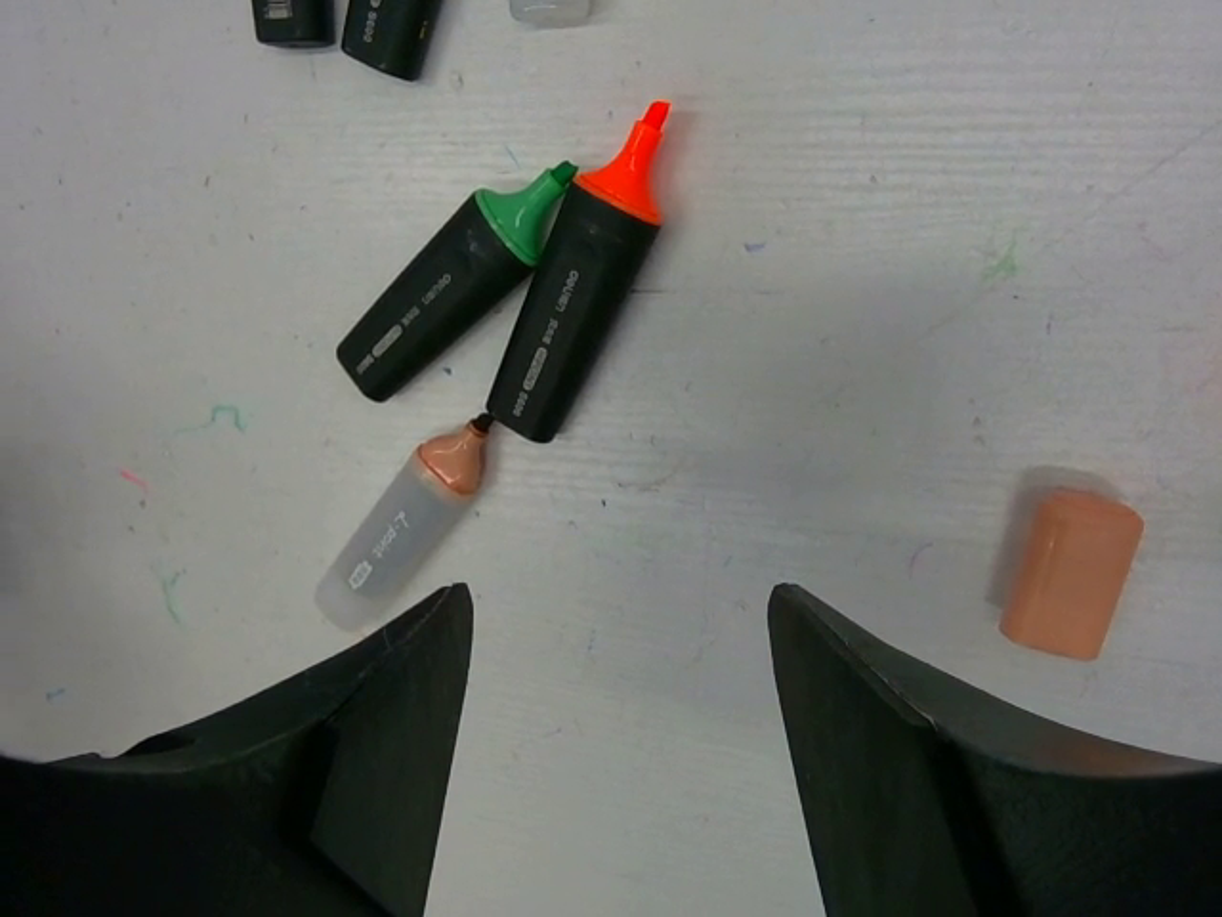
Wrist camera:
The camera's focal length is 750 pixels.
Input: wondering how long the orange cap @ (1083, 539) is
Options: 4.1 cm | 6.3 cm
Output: 4.1 cm
